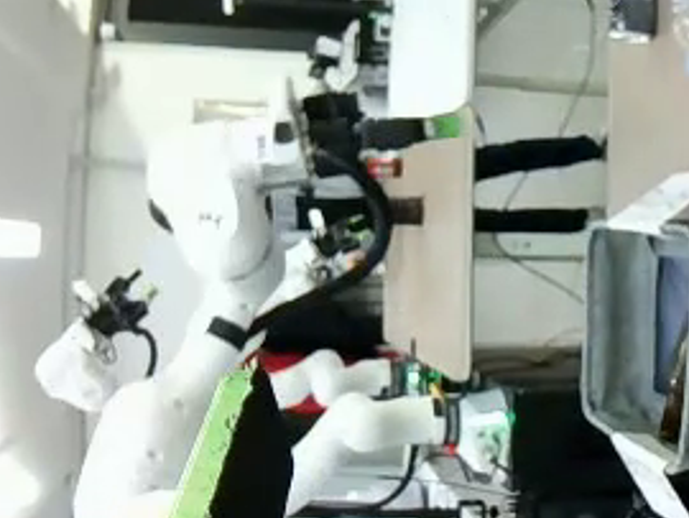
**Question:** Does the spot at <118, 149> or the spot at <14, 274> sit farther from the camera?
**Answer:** The spot at <118, 149> is further.

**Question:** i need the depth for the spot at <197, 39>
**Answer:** Depth: 16.8 ft.

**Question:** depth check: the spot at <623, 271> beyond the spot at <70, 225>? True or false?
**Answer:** false

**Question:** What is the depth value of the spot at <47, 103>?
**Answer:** Approximately 15.0 ft.

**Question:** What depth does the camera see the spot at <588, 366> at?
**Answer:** The camera is 3.2 ft from the spot at <588, 366>.

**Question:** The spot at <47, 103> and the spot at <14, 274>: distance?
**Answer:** Somewhere around 3.3 ft.

